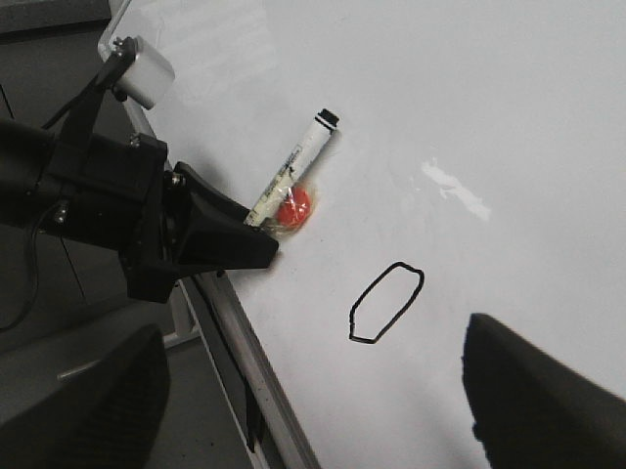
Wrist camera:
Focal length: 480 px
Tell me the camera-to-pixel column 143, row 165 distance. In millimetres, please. About 278 millimeters.
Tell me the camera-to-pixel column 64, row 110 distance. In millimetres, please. About 280 millimeters.
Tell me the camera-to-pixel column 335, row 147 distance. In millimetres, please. About 320 millimeters.
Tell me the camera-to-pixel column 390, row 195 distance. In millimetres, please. About 281 millimeters.
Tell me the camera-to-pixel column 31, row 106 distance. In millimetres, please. About 828 millimeters.
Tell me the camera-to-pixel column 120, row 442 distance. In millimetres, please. About 90 millimeters.
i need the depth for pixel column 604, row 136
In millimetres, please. About 211 millimeters.
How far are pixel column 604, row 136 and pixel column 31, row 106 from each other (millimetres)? About 886 millimeters.
